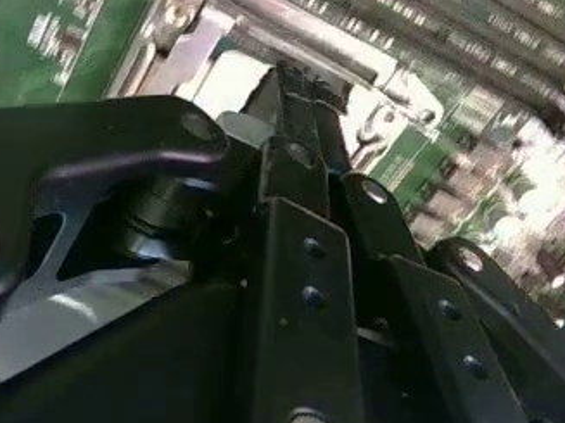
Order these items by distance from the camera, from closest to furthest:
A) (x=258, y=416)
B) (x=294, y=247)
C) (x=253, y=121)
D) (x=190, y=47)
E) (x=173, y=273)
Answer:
(x=258, y=416), (x=294, y=247), (x=173, y=273), (x=253, y=121), (x=190, y=47)

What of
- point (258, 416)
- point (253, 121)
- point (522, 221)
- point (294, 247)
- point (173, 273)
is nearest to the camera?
point (258, 416)

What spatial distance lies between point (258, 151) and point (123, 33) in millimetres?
89

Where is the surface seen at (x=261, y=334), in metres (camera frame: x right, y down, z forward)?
(-0.002, 0.013, 0.075)

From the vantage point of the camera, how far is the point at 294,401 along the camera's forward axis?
0.224 ft

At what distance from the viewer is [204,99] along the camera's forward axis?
0.644 feet

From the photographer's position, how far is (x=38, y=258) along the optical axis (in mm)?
92

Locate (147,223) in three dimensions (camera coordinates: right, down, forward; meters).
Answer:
(-0.021, 0.002, 0.106)

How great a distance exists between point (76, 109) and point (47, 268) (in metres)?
0.023

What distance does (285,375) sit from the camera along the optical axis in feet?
0.233

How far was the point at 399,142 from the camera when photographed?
21.6 centimetres

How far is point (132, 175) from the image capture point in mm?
96

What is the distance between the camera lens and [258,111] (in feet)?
0.490

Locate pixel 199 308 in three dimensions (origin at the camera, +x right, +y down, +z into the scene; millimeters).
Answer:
(-10, 11, 83)

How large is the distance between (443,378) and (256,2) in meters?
0.130

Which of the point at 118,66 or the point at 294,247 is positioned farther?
the point at 118,66

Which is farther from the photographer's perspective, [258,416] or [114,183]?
[114,183]

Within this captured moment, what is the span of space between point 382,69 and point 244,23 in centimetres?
4.3

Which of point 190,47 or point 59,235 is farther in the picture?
point 190,47

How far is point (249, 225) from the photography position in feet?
0.327

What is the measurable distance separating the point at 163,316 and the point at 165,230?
0.099ft

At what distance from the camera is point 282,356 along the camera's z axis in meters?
0.073

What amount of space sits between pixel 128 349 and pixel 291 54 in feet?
0.439
